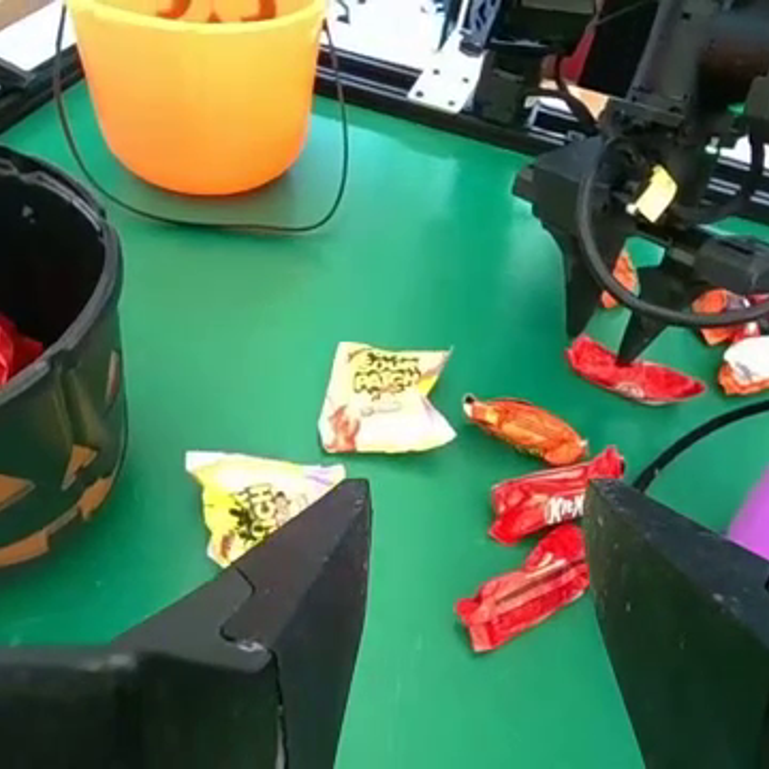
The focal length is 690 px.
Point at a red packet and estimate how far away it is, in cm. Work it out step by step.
Location: (637, 379)
Edge pixels: (566, 351), (689, 398)
Apparent span = √((689 − 566)² + (398 − 351)²) = 132 px
Physical span ≈ 8.2 cm
Distance from the camera = focal length × physical span / apparent span = 690 × 8.2 / 132 = 42.9 cm
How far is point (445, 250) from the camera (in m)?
0.511
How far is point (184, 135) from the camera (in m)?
0.455
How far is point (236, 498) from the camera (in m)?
0.329
